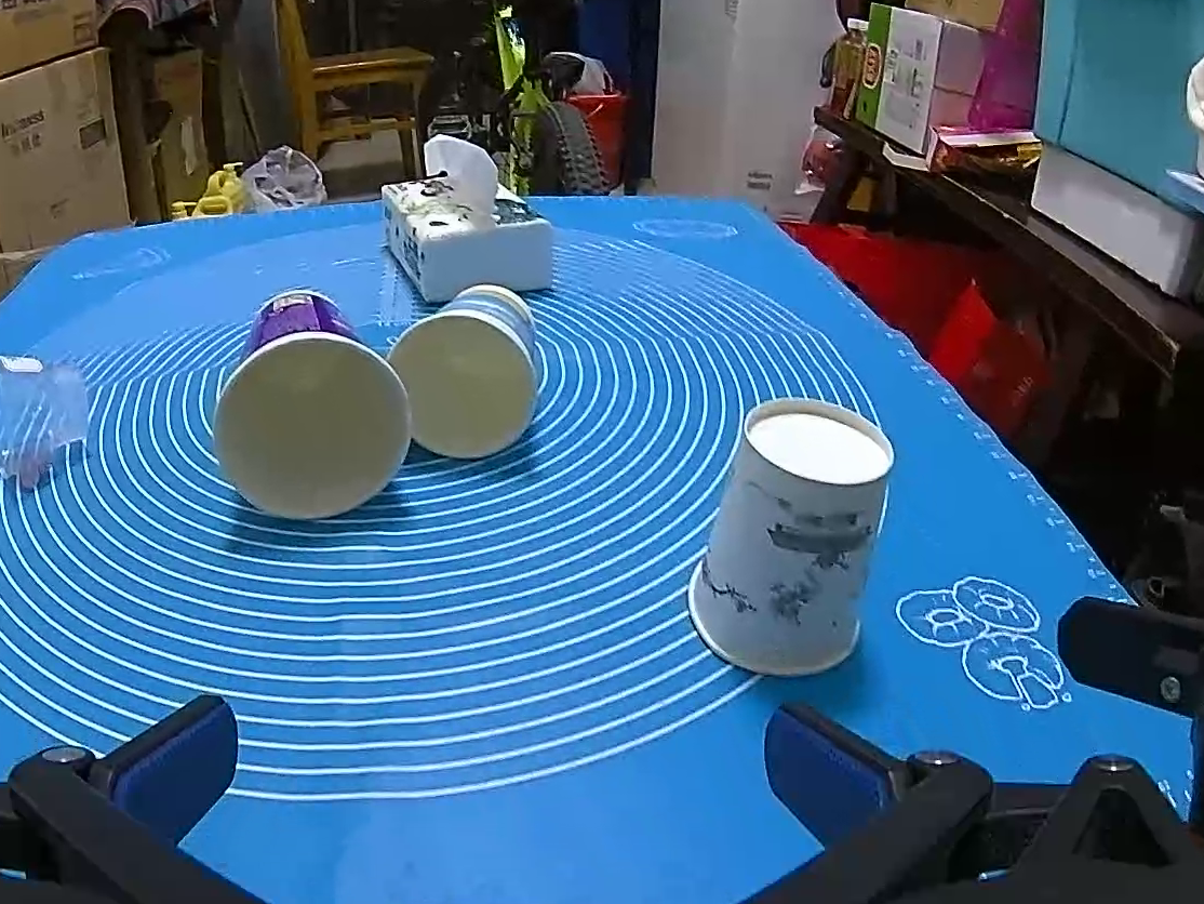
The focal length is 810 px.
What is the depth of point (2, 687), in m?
0.26
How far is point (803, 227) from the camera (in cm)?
114.5
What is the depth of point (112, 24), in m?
1.05
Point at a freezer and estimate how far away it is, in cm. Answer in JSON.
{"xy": [743, 45], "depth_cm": 130.8}
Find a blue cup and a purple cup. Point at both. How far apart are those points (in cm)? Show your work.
Blue cup: pixel (472, 370), depth: about 34.7 cm
Purple cup: pixel (305, 413), depth: about 31.0 cm
Gap in the image plane: about 6.9 cm
Depth gap = 34.7 - 31.0 = 3.7 cm
Straight-line distance = sqrt(gap in the image plane^2 + depth gap^2) = sqrt(6.9^2 + 3.7^2) = 7.8 cm
